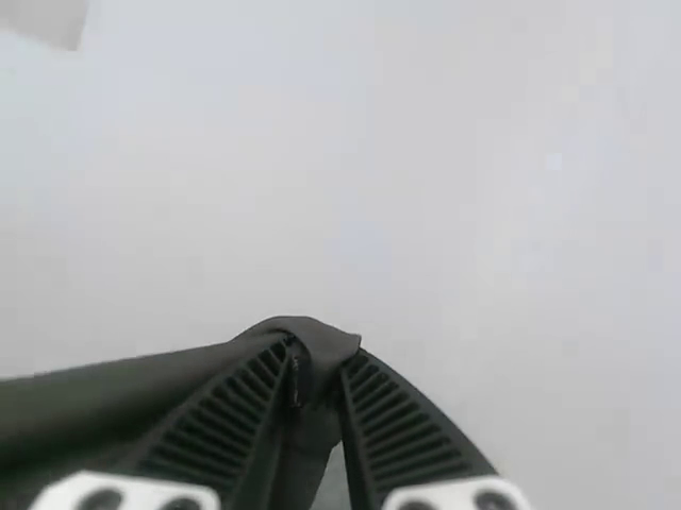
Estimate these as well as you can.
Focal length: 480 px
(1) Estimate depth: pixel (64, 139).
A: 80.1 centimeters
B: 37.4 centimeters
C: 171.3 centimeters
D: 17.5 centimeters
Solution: B: 37.4 centimeters
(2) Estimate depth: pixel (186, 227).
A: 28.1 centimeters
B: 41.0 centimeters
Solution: B: 41.0 centimeters
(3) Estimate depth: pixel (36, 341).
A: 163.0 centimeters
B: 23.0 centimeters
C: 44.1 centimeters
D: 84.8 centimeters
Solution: C: 44.1 centimeters
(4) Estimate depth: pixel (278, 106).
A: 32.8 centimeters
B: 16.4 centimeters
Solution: A: 32.8 centimeters
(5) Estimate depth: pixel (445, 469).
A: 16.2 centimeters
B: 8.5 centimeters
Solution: B: 8.5 centimeters
